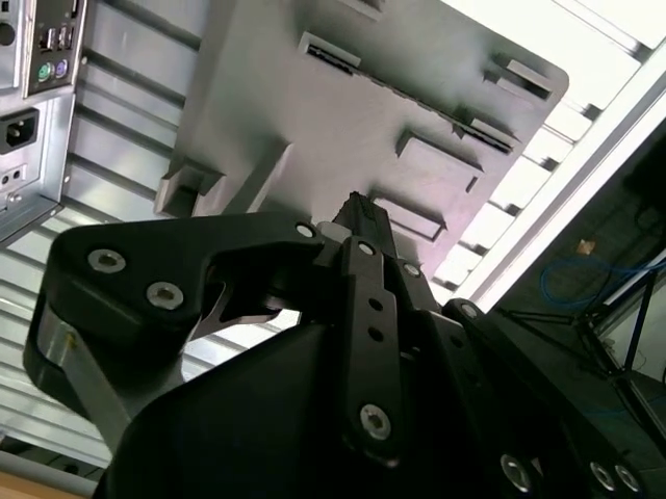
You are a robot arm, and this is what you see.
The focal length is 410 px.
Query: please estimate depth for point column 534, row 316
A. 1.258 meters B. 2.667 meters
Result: A
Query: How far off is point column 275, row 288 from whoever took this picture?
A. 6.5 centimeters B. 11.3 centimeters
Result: B
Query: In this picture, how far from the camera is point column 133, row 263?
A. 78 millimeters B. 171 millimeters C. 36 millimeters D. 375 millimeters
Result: A
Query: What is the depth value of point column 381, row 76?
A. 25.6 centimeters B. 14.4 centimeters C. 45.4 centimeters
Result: A
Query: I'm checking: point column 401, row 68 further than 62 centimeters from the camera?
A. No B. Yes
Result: A
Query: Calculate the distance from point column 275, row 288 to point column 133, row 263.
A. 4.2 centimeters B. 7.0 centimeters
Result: A
